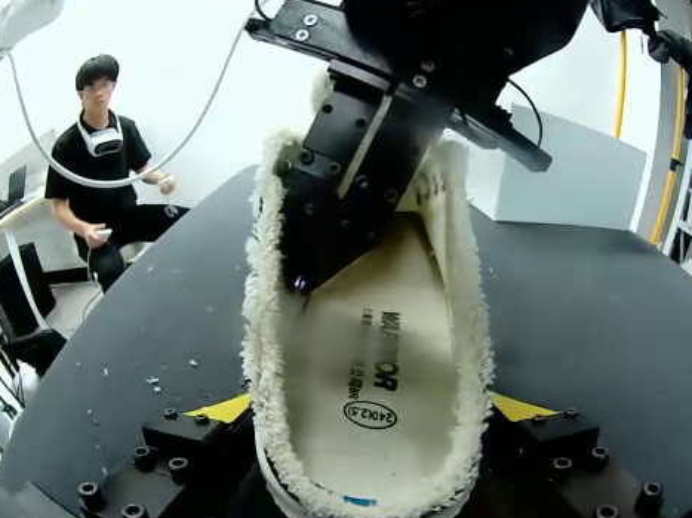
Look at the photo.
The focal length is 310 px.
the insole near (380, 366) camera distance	10cm.
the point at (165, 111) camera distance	122cm.
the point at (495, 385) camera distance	13cm.
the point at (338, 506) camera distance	6cm.
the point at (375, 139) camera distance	11cm.
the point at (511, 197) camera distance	32cm.
